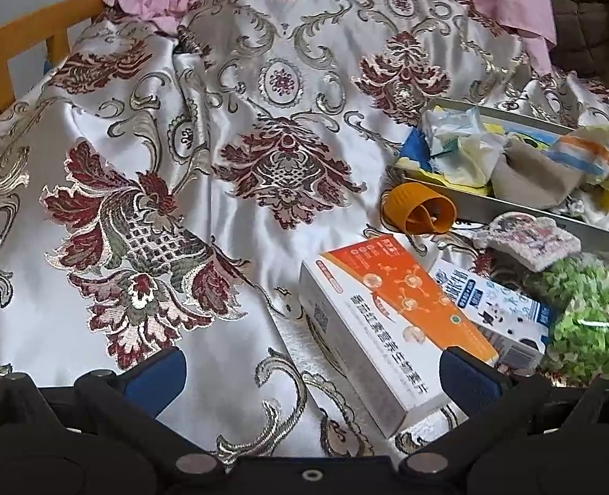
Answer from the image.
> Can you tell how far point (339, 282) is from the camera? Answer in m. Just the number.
0.259
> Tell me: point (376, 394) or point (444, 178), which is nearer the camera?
point (376, 394)
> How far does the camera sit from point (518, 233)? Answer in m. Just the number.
0.311
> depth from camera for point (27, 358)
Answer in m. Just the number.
0.171
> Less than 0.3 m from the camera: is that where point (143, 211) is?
Yes
